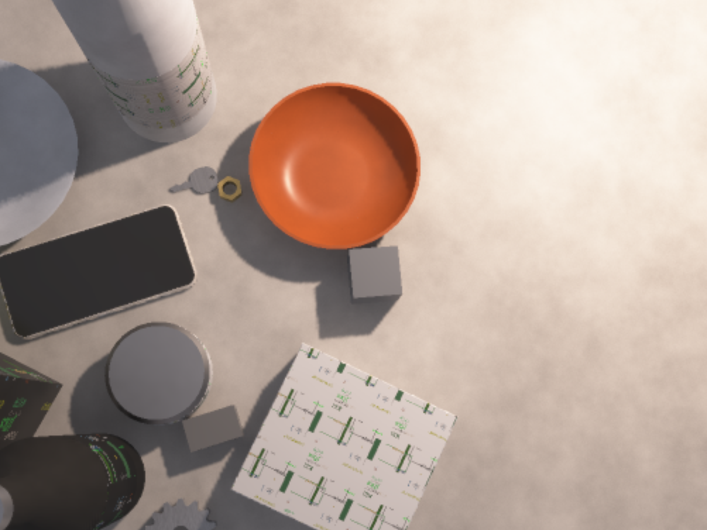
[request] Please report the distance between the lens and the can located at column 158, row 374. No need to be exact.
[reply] Maybe 31 inches.
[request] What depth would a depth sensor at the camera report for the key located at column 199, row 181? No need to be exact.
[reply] That's 33 inches.
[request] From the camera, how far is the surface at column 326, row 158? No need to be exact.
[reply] 33 inches.
